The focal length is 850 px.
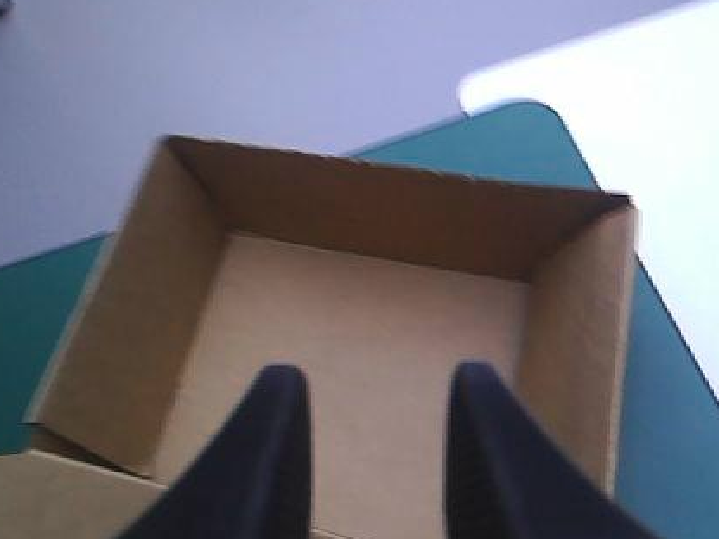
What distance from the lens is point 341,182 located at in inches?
18.61

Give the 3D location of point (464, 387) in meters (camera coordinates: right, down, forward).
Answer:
(0.013, 0.015, 0.112)

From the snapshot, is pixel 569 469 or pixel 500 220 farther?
pixel 500 220

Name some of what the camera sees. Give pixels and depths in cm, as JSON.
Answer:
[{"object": "tray", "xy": [346, 284], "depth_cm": 55.6}]

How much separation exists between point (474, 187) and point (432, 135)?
0.17m

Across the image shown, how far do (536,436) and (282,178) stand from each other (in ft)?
1.32

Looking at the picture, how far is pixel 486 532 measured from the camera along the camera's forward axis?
0.09 m

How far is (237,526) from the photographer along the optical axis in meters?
0.08

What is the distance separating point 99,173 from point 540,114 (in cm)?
34.4

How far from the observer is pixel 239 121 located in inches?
26.32

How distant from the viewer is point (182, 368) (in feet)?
1.78

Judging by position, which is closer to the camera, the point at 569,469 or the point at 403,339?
the point at 569,469

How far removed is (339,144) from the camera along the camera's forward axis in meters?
0.64

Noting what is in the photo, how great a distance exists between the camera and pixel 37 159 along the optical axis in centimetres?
69.3

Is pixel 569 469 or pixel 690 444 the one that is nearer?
pixel 569 469

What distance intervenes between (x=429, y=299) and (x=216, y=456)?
1.482 feet

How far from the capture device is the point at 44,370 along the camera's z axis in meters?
0.57

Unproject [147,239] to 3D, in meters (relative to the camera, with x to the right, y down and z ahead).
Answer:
(-0.120, -0.017, 0.484)
